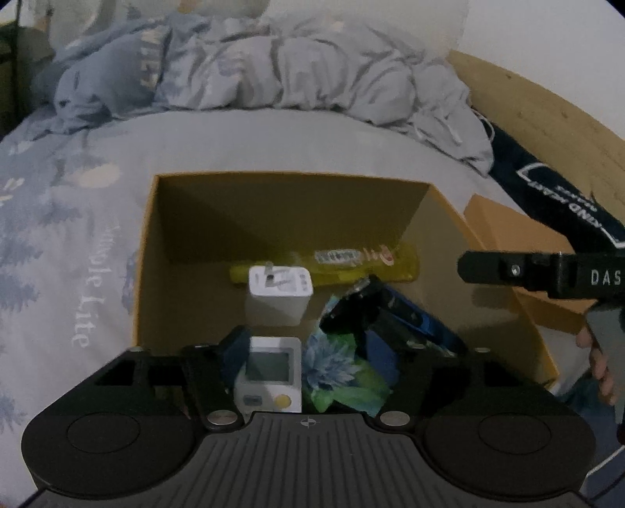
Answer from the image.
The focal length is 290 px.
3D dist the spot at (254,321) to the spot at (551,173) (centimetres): 97.4
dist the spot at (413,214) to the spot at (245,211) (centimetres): 20.5
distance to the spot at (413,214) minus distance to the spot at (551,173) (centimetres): -32.2
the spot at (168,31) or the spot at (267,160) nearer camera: spot at (267,160)
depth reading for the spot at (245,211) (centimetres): 26.9
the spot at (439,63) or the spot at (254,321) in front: spot at (254,321)
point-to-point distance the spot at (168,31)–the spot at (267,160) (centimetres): 65.5
